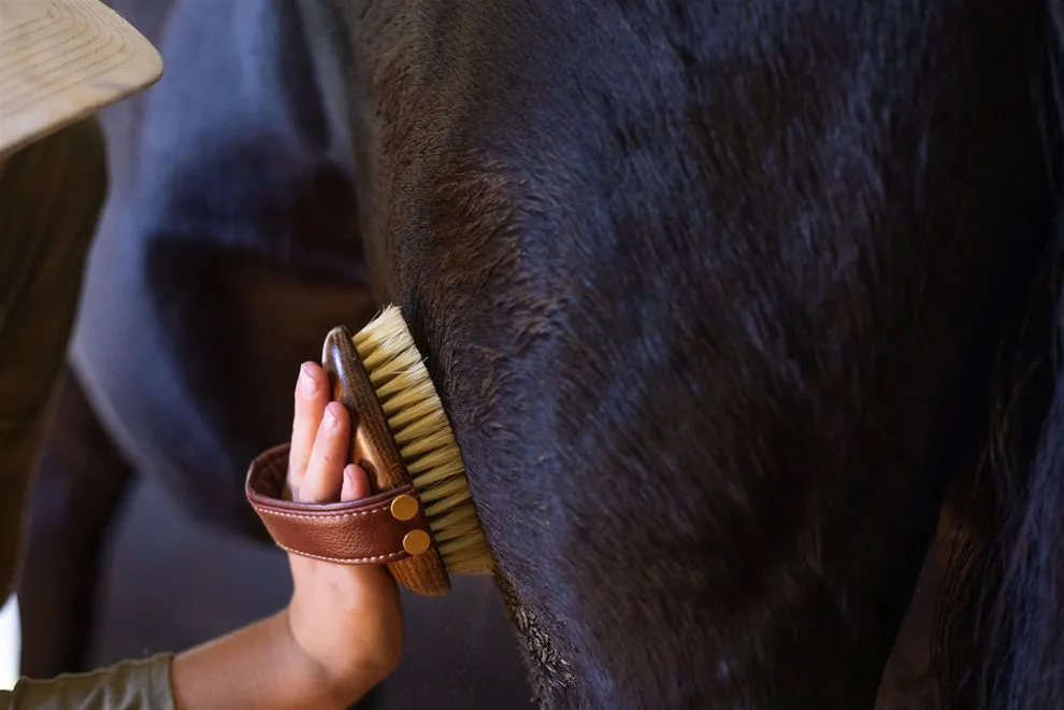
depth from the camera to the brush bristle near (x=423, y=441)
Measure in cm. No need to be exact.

81 cm from the camera.

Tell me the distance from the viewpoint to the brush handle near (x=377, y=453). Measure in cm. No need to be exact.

Roughly 82 cm from the viewpoint.

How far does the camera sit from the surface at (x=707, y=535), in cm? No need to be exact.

Depth: 68 cm.

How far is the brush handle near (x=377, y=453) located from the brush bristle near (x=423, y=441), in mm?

approx 28 mm

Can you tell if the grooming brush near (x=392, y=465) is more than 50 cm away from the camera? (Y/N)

Y

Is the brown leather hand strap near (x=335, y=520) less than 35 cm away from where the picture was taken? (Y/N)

N

